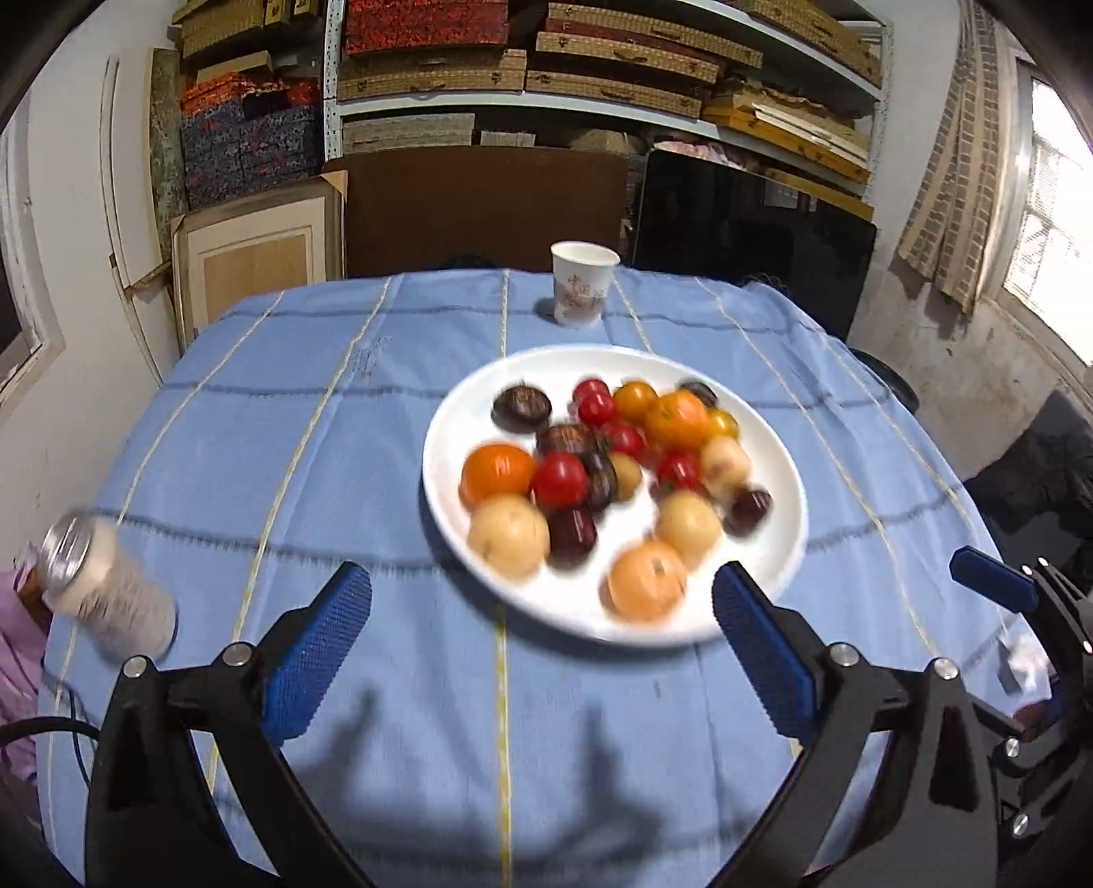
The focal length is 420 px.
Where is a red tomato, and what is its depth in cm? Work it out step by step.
Pixel: (559, 482)
Edges: (554, 451), (563, 507)
Size in the image = √((563 − 554)² + (507 − 451)²) = 57 px
Physical size ≈ 3.1 cm
Depth = focal length × physical size ÷ size in the image = 420 × 3.1 ÷ 57 = 22.8 cm
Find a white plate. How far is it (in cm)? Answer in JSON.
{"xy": [779, 537], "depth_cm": 23.6}
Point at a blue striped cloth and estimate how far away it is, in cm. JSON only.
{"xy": [476, 747], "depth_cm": 16.3}
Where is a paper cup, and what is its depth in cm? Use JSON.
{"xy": [582, 266], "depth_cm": 39.7}
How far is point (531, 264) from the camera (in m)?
1.189
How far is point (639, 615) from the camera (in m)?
0.196
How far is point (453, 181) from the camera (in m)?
1.006
